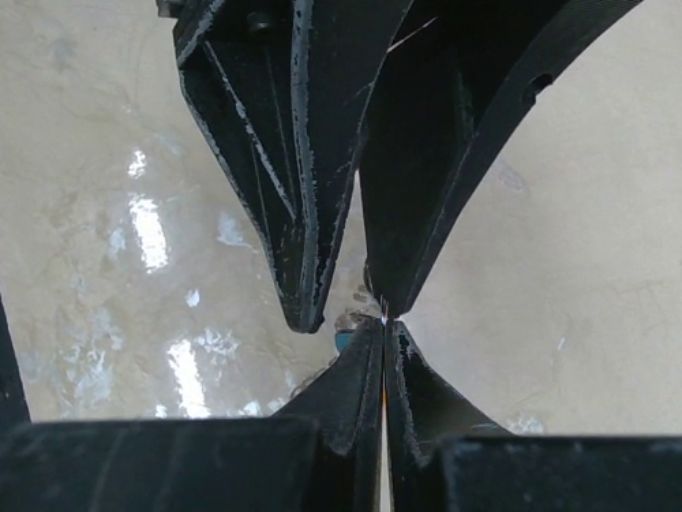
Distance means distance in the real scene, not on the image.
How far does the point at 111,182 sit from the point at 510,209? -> Somewhere around 26 cm.
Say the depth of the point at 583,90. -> Roughly 37 cm.
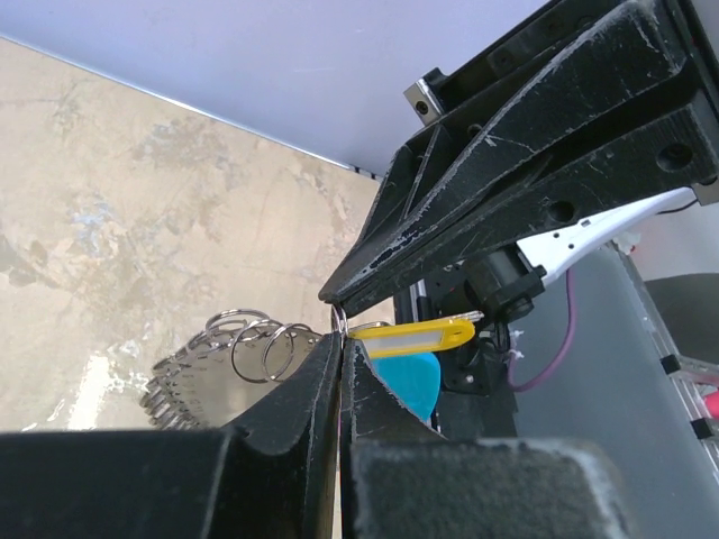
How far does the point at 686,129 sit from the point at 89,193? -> Somewhere around 49 cm.
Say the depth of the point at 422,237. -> Roughly 14 cm.
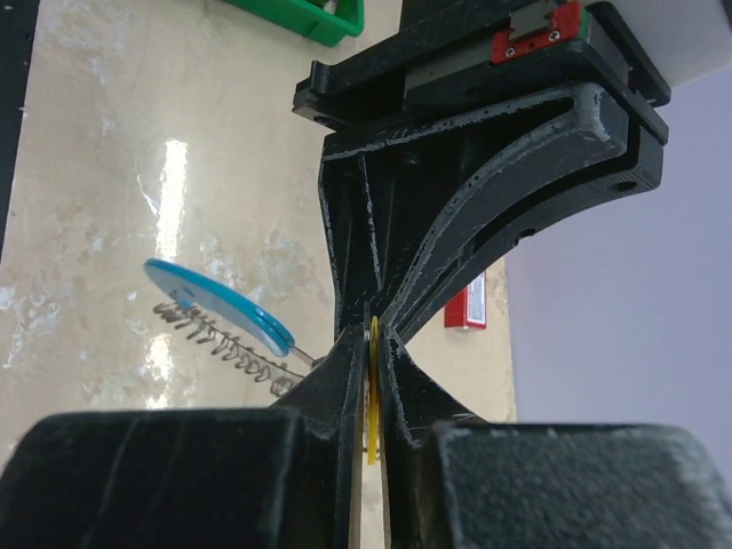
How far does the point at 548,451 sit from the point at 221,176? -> Somewhere around 56 cm.
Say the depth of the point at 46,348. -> Roughly 41 cm.
